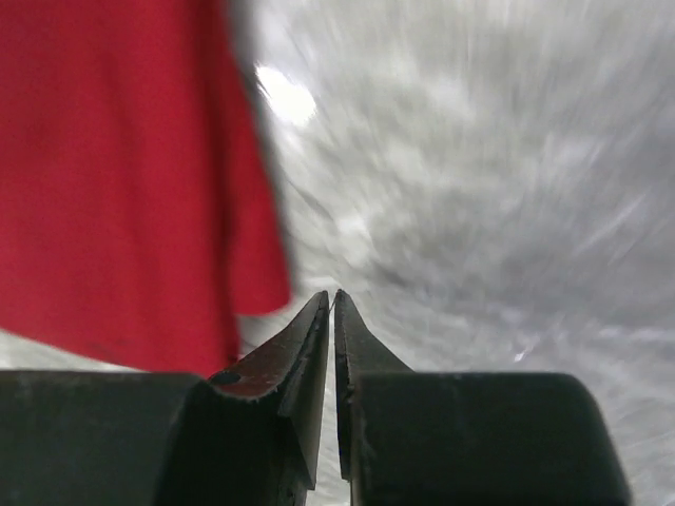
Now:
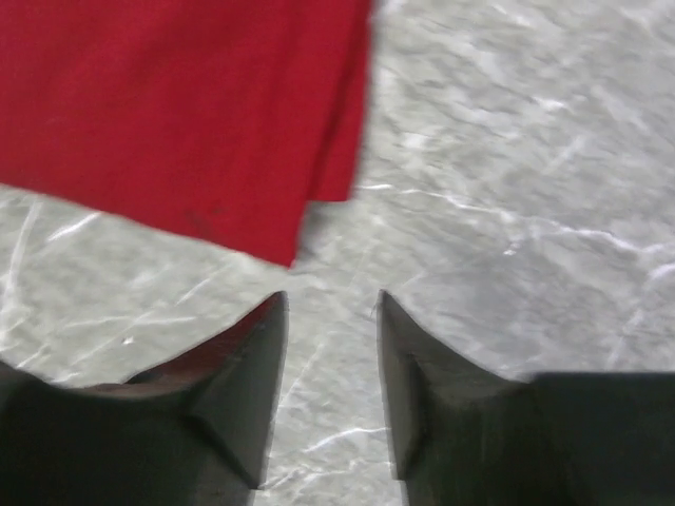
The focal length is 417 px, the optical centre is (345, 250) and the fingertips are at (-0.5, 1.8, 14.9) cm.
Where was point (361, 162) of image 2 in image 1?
[291, 252]
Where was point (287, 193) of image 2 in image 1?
[195, 319]
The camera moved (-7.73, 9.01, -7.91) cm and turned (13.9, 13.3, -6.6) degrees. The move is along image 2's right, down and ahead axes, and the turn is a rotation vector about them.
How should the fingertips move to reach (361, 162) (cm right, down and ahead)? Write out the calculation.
Same point in image 1: (291, 252)
Lens distortion: small
Corrected for the turn = (291, 252) rotated by (-13.9, -13.3, 6.6) degrees = (178, 346)
Shift in y = 346 - 162 = 184 px
Pixels from centre = 346 - 250 = 96 px
Depth = (focal length · move down - pixels from centre · move ahead) / shift = (417 · 9.01 - 96 · (-7.91)) / 184 = (3757.17 - (-759.36)) / 184 = 4516.53 / 184 = 24.5 cm
Right of the camera = (x - centre x) · depth / focal length = (361 - 345) · 24.5 / 417 = 0.9 cm
Down from the camera = (y - centre y) · depth / focal length = (162 - 250) · 24.5 / 417 = -5.2 cm
From the fingertips = (right, down, depth) - fingertips = (0.9, -5.2, 24.5) - (-0.5, 1.8, 14.9) = (1.4, -7.0, 9.6) cm
Between the fingers? no
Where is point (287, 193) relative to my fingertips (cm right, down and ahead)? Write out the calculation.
Same point in image 1: (195, 319)
Lens distortion: small
Corrected for the turn = (195, 319) rotated by (-13.9, -13.3, 6.6) degrees = (41, 418)
Shift in x = 41 - 287 = -246 px
Pixels from centre = 41 - 345 = -304 px
Depth = (focal length · move right - pixels from centre · move ahead) / shift = (417 · (-7.73) - (-304) · (-7.91)) / (-246) = (-3223.41 - 2404.64) / (-246) = -5628.05 / (-246) = 22.9 cm
Right of the camera = (x - centre x) · depth / focal length = (287 - 345) · 22.9 / 417 = -3.2 cm
Down from the camera = (y - centre y) · depth / focal length = (193 - 250) · 22.9 / 417 = -3.1 cm
From the fingertips = (right, down, depth) - fingertips = (-3.2, -3.1, 22.9) - (-0.5, 1.8, 14.9) = (-2.7, -4.9, 8.0) cm
Between the fingers? no
